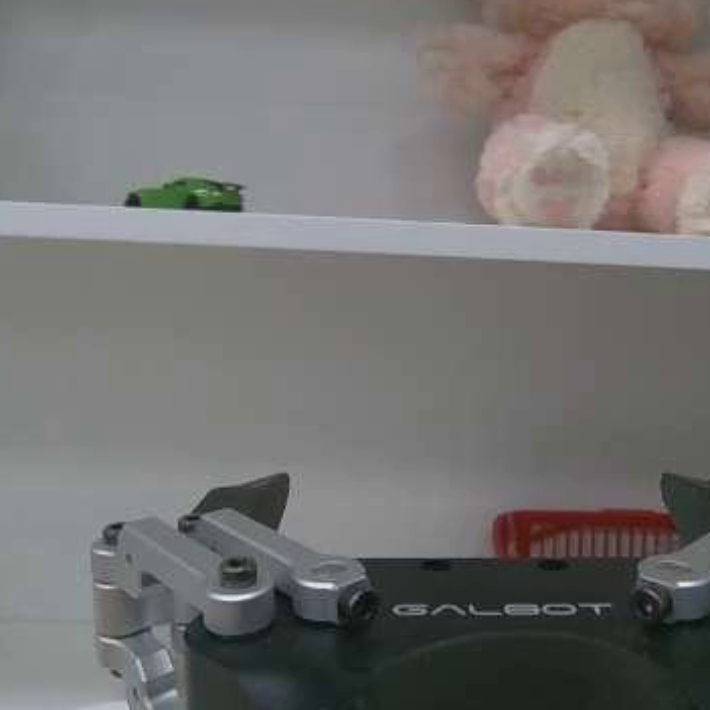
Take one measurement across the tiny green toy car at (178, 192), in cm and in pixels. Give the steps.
Physical span ≈ 7.3 cm
Opposite edges: (132, 190), (242, 195)
Span in pixels = √((242 - 132)² + (195 - 190)²) = 110 px
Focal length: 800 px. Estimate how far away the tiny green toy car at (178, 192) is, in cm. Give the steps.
Distance = focal length × physical span / span in pixels = 800 × 7.3 / 110 = 53.1 cm
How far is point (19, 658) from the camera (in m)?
0.62
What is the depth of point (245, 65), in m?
0.65
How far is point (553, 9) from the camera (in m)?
0.56
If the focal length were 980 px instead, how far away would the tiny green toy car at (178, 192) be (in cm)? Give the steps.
Distance = focal length × physical span / span in pixels = 980 × 7.3 / 110 = 65.0 cm
